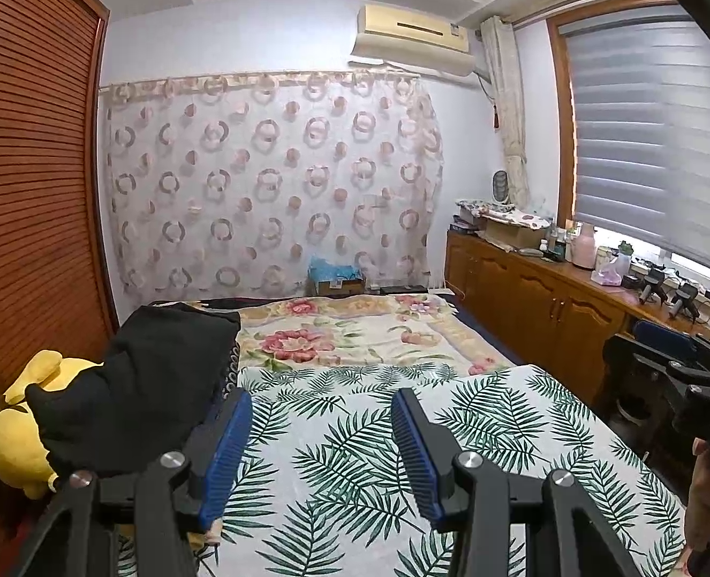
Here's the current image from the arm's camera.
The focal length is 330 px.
[request] At what distance from the camera does the spot at column 167, row 276 appear? In cm, please.
[reply] 189 cm
[request] At what distance from the camera does the spot at column 517, row 256 appear? In cm, please.
[reply] 167 cm
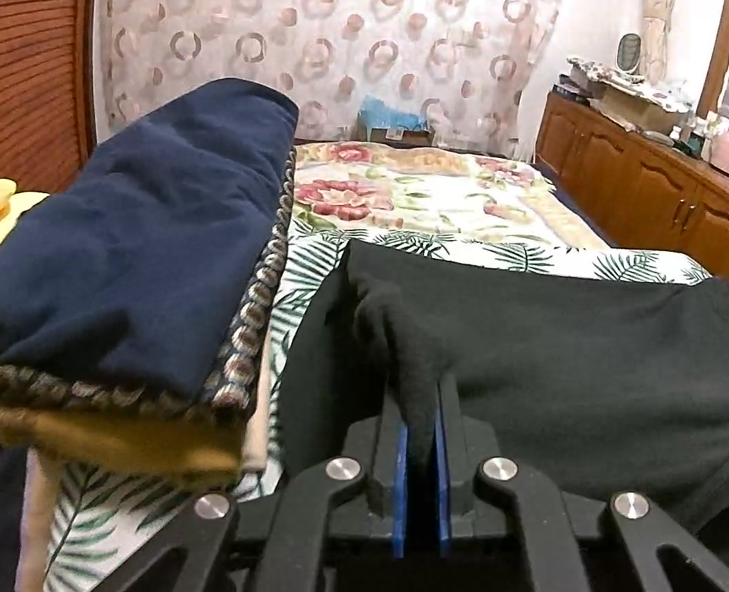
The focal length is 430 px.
[request] At what distance from the camera does the spot at column 345, row 213 appear? In cm, please.
[reply] 101 cm
[request] At what distance from the camera does the spot at column 324, row 34 appear? In cm, please.
[reply] 167 cm
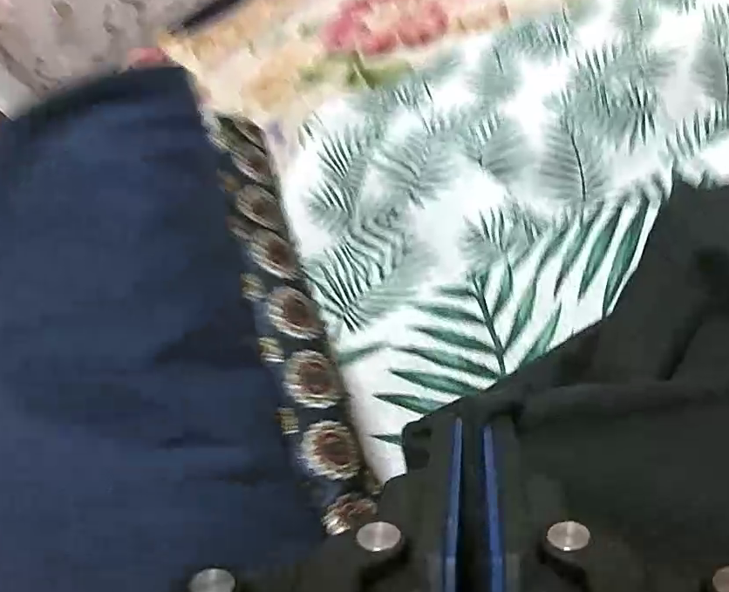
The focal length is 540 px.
[request] At what distance from the camera does the spot at column 701, row 11 appear? In cm, please.
[reply] 50 cm
[request] At what distance from the camera does the spot at column 713, row 166 appear? In cm, please.
[reply] 16 cm
